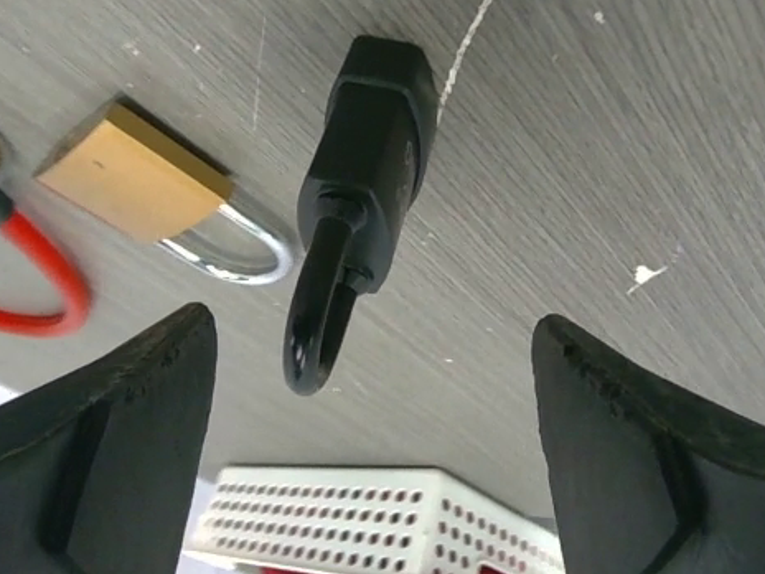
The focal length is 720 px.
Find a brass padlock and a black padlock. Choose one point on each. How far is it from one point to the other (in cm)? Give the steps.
Brass padlock: at (121, 169), depth: about 24.5 cm
Black padlock: at (363, 177), depth: about 16.7 cm
Difference across the image: about 8.6 cm
Depth difference = 24.5 - 16.7 = 7.8 cm
Straight-line distance = sqrt(difference across the image^2 + depth difference^2) = sqrt(8.6^2 + 7.8^2) = 11.6 cm
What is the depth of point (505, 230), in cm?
24.8
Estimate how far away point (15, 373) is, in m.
0.596
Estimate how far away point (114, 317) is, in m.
0.421
